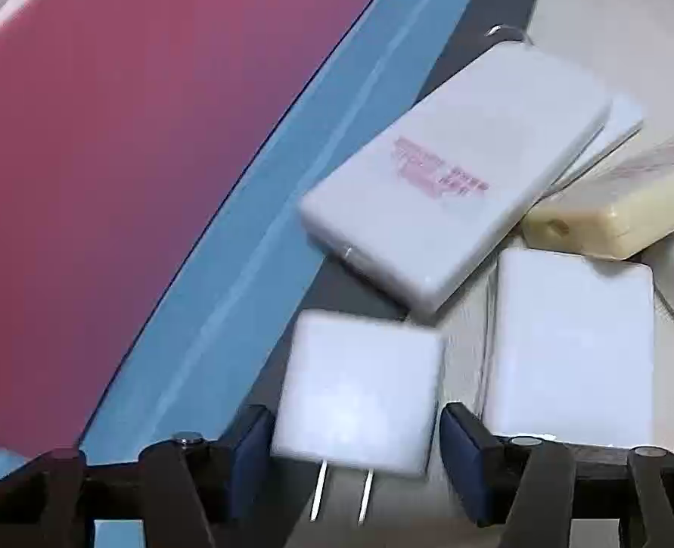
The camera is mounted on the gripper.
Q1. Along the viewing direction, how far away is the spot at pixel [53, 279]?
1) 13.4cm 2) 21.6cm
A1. 1

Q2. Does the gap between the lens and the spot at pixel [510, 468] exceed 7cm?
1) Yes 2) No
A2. 1

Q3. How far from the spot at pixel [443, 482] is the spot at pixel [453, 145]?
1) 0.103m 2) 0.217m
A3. 1

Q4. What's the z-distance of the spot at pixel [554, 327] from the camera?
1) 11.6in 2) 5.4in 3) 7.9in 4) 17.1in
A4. 2

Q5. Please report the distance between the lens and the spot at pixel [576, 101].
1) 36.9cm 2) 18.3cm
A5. 2

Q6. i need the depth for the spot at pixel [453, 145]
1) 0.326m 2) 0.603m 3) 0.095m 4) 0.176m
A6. 4

